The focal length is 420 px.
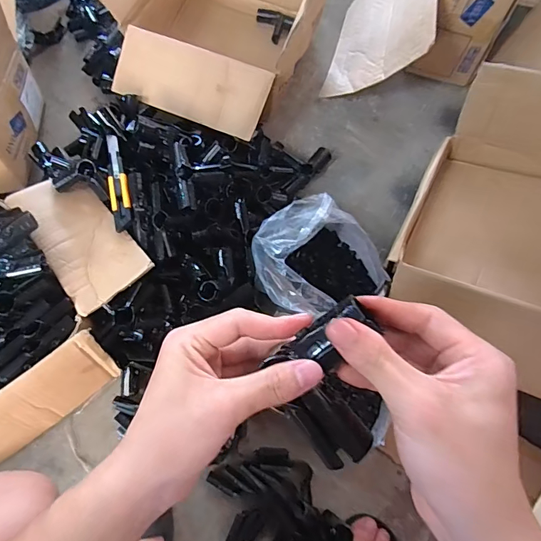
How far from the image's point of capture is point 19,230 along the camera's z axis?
23.84 inches

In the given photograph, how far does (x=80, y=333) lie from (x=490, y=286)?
2.092 ft

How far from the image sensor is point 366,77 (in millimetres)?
891

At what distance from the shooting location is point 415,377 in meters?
0.244

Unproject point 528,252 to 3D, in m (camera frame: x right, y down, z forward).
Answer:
(0.410, -0.031, 0.747)

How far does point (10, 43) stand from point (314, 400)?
34.84 inches

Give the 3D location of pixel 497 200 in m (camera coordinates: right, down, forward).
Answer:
(0.398, -0.127, 0.814)

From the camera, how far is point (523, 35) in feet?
2.957

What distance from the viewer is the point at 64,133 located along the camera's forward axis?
2.936 ft

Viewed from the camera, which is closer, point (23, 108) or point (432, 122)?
point (23, 108)

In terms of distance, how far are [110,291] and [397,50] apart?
71.0 centimetres

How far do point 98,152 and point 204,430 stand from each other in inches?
25.45

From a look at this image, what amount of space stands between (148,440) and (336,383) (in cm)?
12.6

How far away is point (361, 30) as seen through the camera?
0.986 meters

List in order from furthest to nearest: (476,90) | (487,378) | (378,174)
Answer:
1. (378,174)
2. (476,90)
3. (487,378)

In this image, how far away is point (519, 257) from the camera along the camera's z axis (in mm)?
742

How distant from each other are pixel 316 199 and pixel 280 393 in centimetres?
52.4

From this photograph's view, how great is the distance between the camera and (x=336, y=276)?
30.61 inches

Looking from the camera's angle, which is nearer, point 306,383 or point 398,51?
point 306,383

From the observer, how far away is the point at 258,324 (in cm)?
27.3

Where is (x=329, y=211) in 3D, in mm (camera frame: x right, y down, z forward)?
(92, -100, 721)

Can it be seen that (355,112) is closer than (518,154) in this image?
No

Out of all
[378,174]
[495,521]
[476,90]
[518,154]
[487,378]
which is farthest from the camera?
[378,174]
